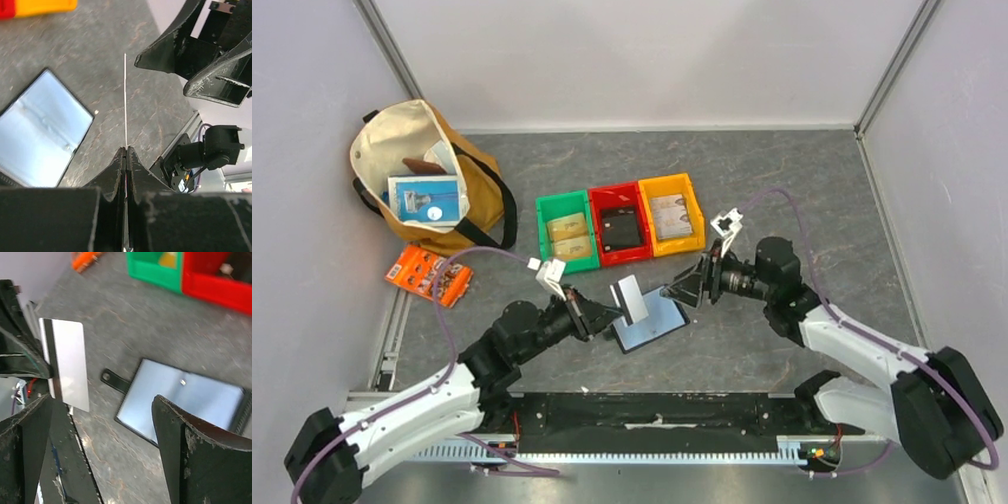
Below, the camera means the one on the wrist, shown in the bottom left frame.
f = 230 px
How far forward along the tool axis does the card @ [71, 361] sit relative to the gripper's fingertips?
0.055 metres.

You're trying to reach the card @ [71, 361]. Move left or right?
Left.

